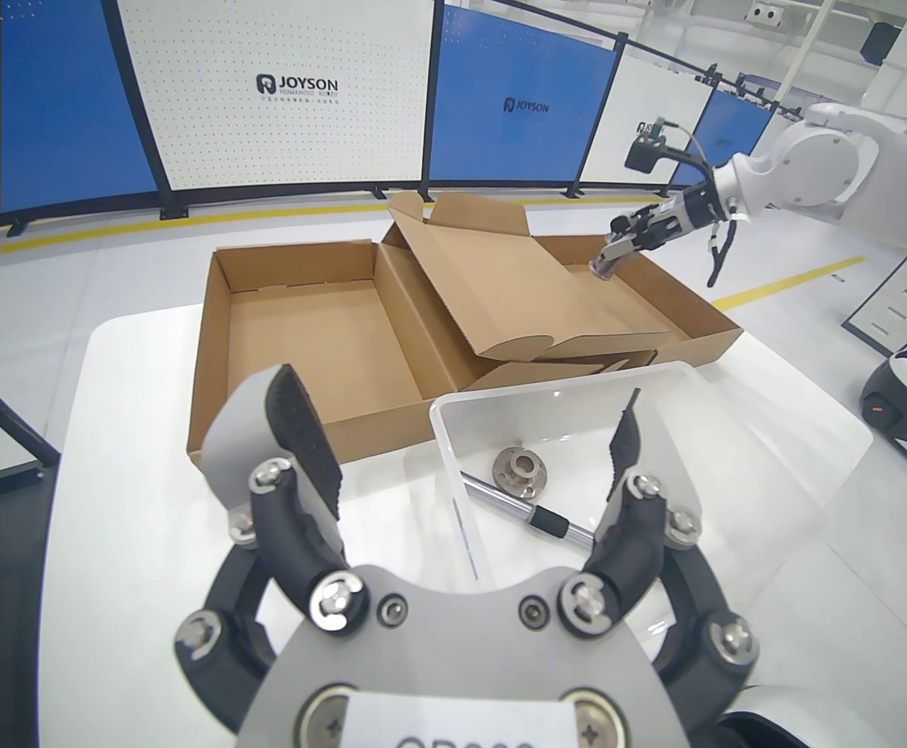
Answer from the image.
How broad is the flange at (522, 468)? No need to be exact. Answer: 56 mm
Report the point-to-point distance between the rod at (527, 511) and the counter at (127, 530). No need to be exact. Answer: 363 mm
